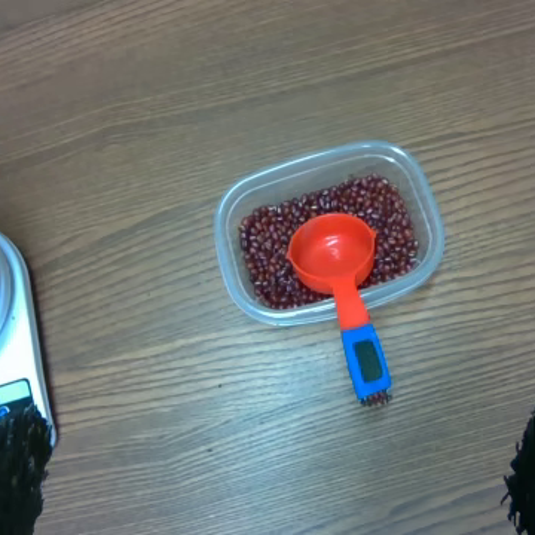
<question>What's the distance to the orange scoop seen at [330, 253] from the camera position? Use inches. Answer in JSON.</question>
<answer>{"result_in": 15.0}</answer>
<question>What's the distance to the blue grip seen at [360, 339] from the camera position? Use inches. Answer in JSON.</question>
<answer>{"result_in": 12.0}</answer>
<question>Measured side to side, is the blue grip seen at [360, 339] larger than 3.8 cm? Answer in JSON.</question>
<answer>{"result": false}</answer>
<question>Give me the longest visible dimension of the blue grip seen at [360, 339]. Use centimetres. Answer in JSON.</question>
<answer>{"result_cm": 4.1}</answer>
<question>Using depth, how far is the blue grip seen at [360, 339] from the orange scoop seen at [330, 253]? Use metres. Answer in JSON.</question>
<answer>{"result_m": 0.096}</answer>
